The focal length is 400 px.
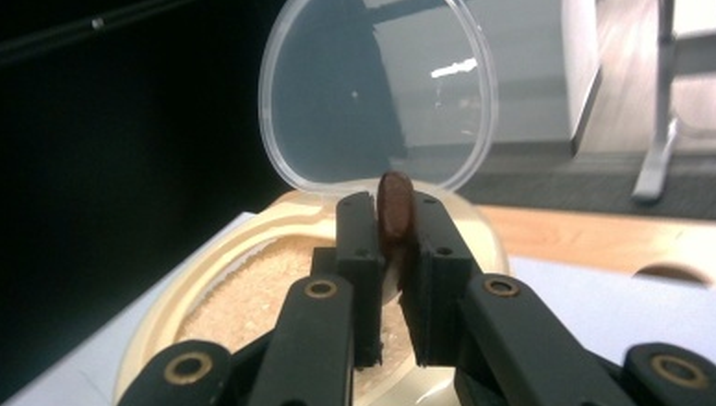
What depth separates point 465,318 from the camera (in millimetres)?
73

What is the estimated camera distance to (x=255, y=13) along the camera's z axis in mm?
1351

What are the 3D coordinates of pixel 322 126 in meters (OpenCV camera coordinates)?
(-0.023, -0.048, 0.253)

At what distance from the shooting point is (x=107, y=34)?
1031mm

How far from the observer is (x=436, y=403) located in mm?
131

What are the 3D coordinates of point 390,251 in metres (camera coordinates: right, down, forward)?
(0.007, 0.011, 0.089)

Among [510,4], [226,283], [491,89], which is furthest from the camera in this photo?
[510,4]

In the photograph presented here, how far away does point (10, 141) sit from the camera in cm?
89.7

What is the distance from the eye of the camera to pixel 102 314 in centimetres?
108.9

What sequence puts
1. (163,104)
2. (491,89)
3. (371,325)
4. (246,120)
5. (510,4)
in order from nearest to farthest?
(371,325) < (491,89) < (163,104) < (246,120) < (510,4)

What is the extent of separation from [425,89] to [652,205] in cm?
148.4

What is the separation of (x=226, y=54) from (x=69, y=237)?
0.719 m

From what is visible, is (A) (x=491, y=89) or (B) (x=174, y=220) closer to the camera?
(A) (x=491, y=89)

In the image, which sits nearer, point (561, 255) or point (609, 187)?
point (561, 255)

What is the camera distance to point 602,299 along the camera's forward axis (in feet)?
1.023

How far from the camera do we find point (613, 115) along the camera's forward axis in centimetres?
189.6

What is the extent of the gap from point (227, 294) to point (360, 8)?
0.179m

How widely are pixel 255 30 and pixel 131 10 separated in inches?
16.03

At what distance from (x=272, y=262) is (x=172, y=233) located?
1101 millimetres

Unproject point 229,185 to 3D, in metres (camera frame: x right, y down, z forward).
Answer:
(-0.441, -0.060, 1.370)

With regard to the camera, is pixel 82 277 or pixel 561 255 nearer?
pixel 561 255

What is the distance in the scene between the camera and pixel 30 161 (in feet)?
3.046

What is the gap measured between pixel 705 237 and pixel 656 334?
0.141 metres
